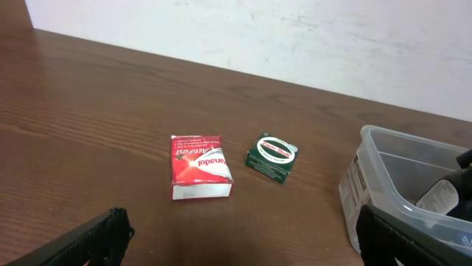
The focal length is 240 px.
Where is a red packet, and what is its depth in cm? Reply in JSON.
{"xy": [202, 179], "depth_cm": 26.7}
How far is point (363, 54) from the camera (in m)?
0.55
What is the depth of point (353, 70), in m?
0.57
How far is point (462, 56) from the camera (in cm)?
52.8
